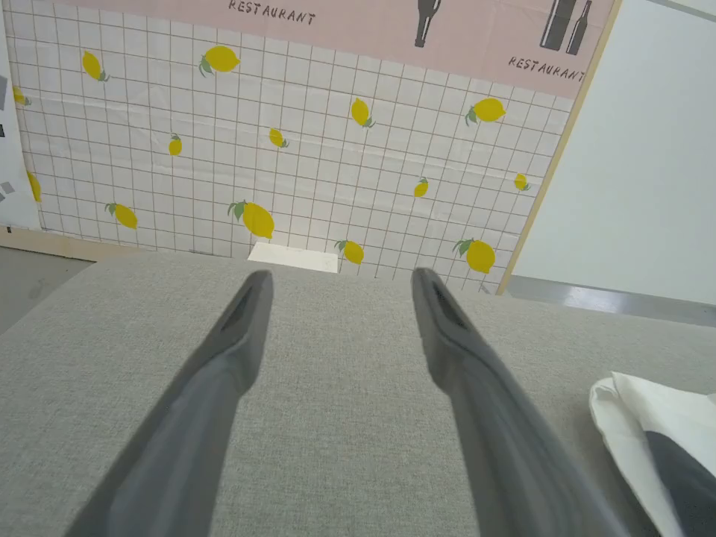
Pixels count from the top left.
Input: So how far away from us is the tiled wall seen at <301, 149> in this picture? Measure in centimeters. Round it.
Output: 85
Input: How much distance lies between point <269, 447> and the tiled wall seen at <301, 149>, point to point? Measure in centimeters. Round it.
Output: 74
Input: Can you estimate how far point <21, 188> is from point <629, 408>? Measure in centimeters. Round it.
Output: 125
